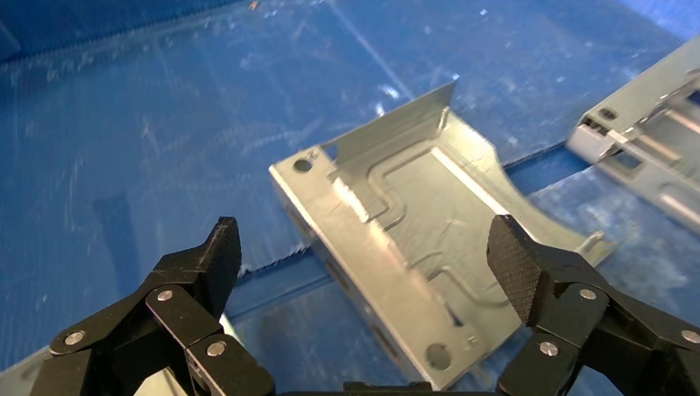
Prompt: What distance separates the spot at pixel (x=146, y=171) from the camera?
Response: around 0.219 m

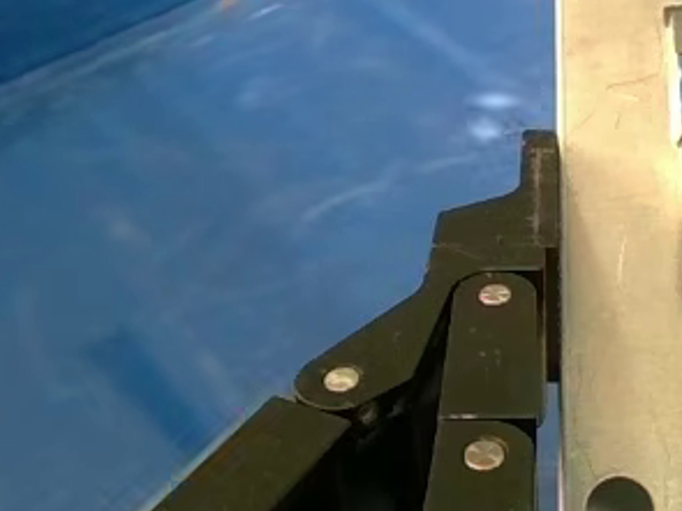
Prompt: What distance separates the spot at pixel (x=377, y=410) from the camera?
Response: around 0.111 m

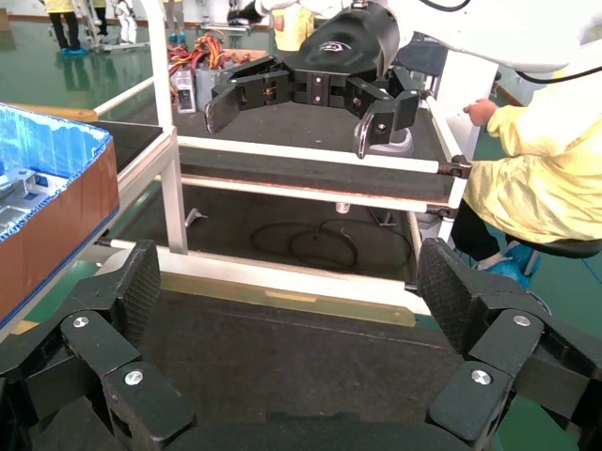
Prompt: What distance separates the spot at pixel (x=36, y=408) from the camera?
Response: around 0.093 m

